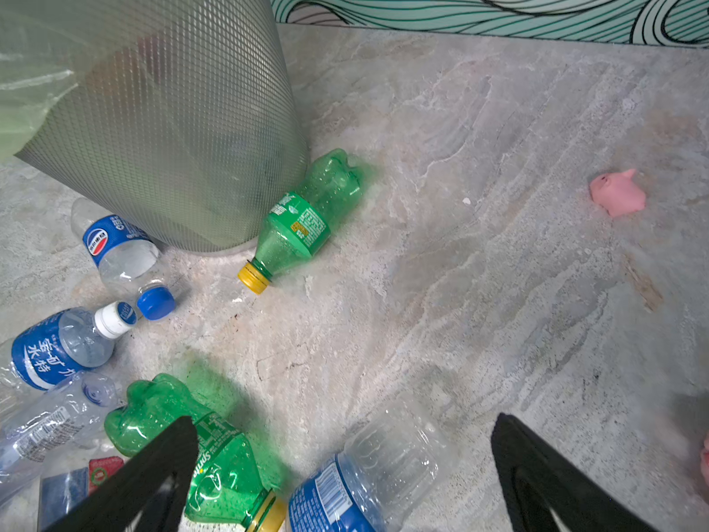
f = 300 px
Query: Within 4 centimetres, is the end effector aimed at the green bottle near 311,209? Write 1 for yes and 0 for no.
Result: 1
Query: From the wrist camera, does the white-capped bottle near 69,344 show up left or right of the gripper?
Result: left
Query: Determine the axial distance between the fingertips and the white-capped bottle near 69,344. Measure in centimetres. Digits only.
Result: 15.6
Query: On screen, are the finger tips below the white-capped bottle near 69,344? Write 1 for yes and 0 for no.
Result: 1
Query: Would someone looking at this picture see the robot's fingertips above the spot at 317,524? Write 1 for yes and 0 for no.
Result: 1
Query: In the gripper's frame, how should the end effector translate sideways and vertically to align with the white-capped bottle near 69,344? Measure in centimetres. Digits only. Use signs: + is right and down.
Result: (-25.0, 10.2)
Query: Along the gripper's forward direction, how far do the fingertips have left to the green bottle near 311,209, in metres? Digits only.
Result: 0.218
